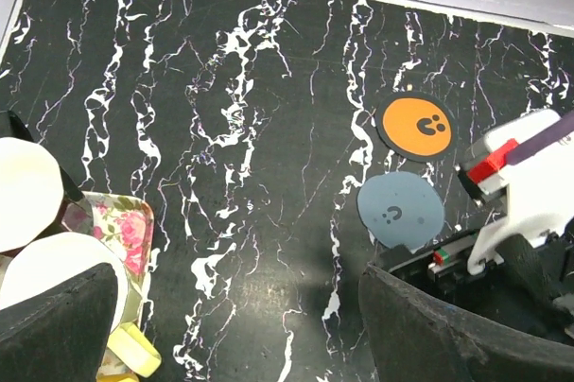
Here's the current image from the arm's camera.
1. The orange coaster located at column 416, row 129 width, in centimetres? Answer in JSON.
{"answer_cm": 8.6}
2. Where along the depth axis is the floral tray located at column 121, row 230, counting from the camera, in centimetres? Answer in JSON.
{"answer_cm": 39.4}
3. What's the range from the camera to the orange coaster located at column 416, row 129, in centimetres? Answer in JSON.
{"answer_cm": 43.7}
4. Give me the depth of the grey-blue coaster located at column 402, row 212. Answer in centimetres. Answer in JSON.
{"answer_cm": 41.4}
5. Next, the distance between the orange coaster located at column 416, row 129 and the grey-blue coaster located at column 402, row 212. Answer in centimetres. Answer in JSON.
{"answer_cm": 9.6}
